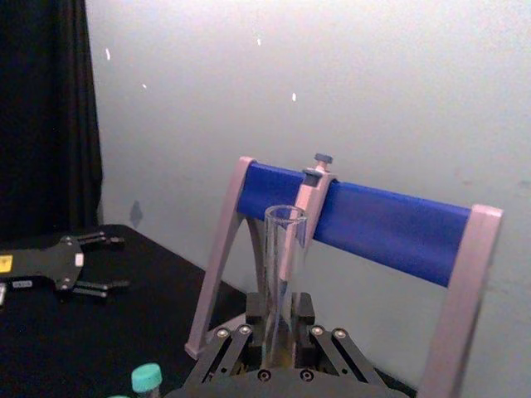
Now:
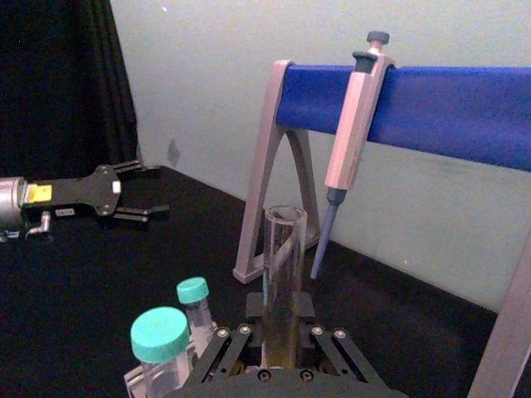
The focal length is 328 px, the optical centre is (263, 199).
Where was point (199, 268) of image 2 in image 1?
[153, 345]
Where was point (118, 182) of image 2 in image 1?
[81, 255]
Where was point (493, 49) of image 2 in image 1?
[416, 168]
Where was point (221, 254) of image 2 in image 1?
[175, 328]
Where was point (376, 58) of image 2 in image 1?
[321, 175]
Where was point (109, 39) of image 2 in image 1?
[84, 102]
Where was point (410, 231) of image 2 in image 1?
[354, 314]
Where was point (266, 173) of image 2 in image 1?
[225, 256]
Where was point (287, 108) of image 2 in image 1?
[248, 198]
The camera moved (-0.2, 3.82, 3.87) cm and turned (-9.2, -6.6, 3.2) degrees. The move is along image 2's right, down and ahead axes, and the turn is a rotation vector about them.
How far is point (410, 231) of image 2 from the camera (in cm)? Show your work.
Same point in image 1: (354, 314)
Lens distortion: small
Corrected for the turn = (354, 314) rotated by (9.2, 6.6, -3.2) degrees = (396, 255)
Shift in y = 255 - 231 = 24 px
Pixels from centre = 255 - 199 = 56 px
Depth = (focal length * move down - pixels from centre * move ahead) / shift = (328 * 3.82 - 56 * 3.87) / 24 = (1252.96 - 216.72) / 24 = 1036.24 / 24 = 43.2 cm
